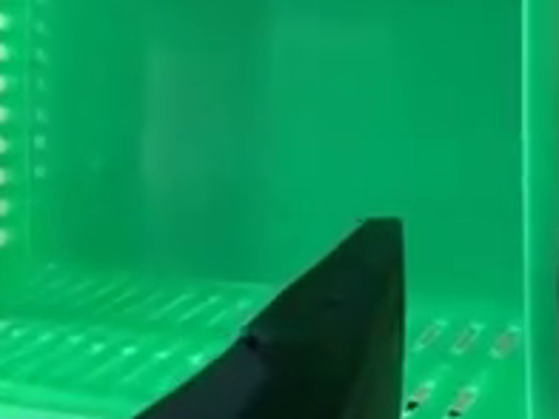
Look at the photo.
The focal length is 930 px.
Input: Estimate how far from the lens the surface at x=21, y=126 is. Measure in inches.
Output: Close to 9.2 in.
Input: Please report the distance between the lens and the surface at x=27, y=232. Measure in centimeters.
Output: About 23.8 cm.
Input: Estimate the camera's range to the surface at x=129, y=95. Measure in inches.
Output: That's 9.1 in.
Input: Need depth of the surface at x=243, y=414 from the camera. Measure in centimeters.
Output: 6.5 cm from the camera.
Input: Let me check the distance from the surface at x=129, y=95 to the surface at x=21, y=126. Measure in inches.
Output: It's about 1.1 in.
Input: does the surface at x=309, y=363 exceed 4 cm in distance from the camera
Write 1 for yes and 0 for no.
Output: 1
